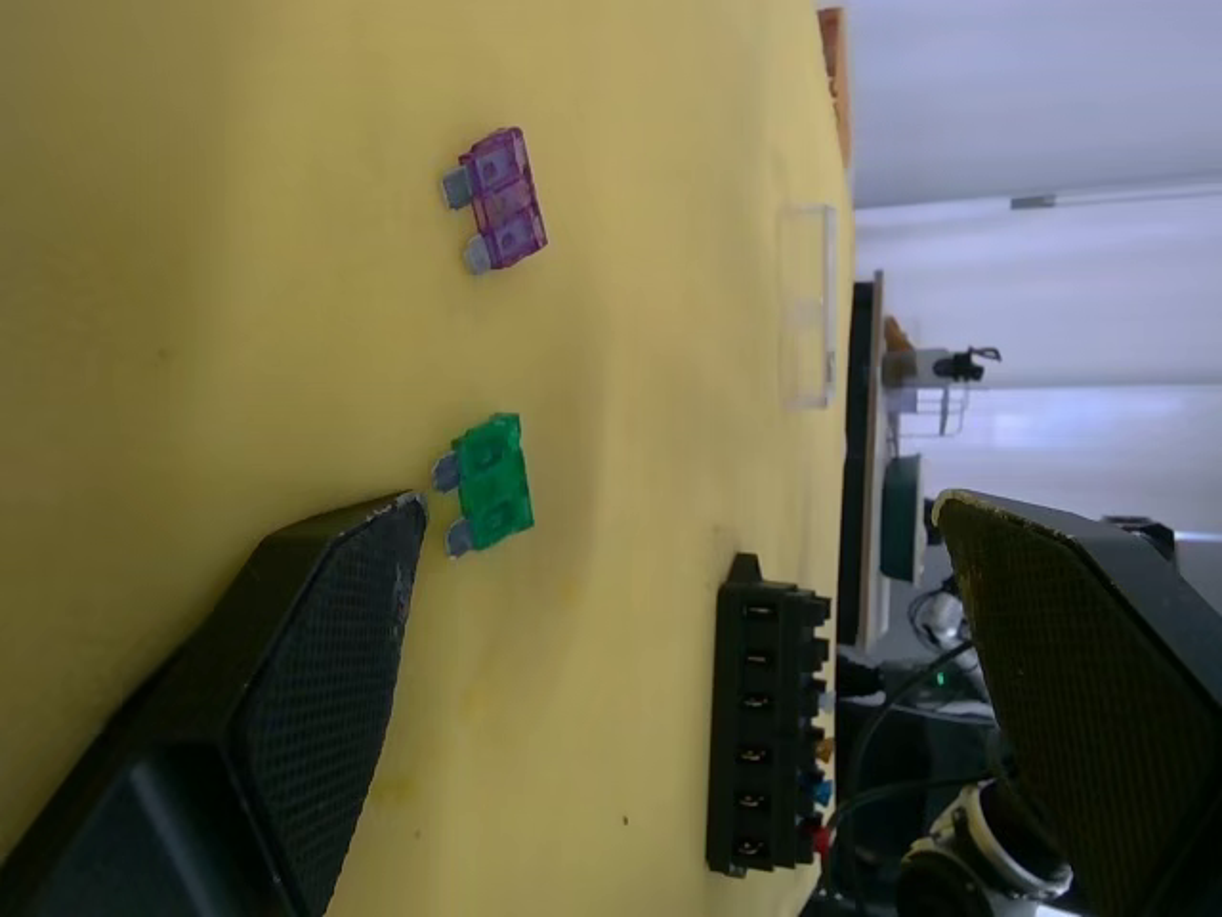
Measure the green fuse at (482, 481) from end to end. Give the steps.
Real span ≈ 1.8 cm
Endpoints: (471, 429), (496, 543)
Apparent span = √((496 - 471)² + (543 - 429)²) = 117 px
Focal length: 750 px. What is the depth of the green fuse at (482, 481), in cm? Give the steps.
Distance = focal length · real span / apparent span = 750 · 1.8 / 117 = 11.5 cm
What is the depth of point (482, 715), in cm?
11.6
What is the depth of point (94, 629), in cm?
6.2
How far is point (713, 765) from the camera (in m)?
0.249
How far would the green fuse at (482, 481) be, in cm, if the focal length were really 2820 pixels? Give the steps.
Distance = focal length · real span / apparent span = 2820 · 1.8 / 117 = 43.4 cm
